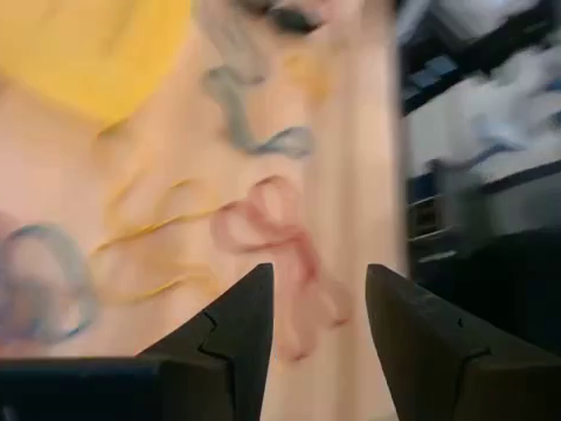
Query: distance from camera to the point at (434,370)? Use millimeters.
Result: The point at (434,370) has a depth from the camera of 67 mm.
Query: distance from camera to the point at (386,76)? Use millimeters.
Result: The point at (386,76) has a depth from the camera of 515 mm.
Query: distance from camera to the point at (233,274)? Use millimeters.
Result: The point at (233,274) has a depth from the camera of 276 mm.
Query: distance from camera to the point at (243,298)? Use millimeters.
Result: The point at (243,298) has a depth from the camera of 81 mm.
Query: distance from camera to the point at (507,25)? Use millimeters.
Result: The point at (507,25) has a depth from the camera of 663 mm.
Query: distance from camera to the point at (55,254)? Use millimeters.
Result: The point at (55,254) has a depth from the camera of 215 mm.
